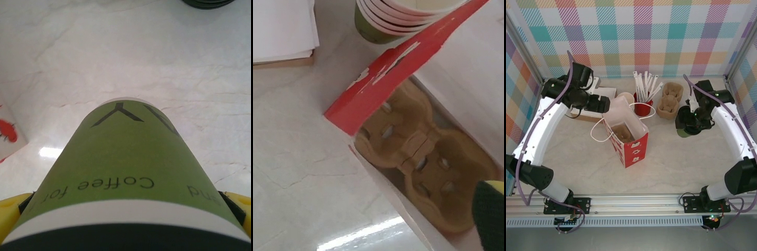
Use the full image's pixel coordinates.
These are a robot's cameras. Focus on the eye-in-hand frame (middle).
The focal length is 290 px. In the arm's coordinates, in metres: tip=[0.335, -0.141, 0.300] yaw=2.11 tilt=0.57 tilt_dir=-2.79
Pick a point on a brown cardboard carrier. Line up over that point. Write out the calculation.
Brown cardboard carrier: at (426, 156)
Spot straight below the gripper: (319, 138)
Offset right in the picture ≈ 0.135 m
Offset up in the picture ≈ -0.024 m
Picture right, in the arm's axes = (cos(yaw), sin(yaw)) = (cos(2.11), sin(2.11)) = (-0.513, 0.858)
Picture up, in the arm's axes = (-sin(yaw), cos(yaw)) = (-0.858, -0.513)
Move = offset right × picture right + offset up × picture up = 0.135 × (-0.513, 0.858) + (-0.024) × (-0.858, -0.513) = (-0.049, 0.128) m
New position = tip + move = (0.335, -0.141) + (-0.049, 0.128) = (0.286, -0.013) m
Distance to move = √((-0.049)² + 0.128²) = 0.137 m
Already lined up (within 0.02 m)? 0.137 ≥ 0.02, so no
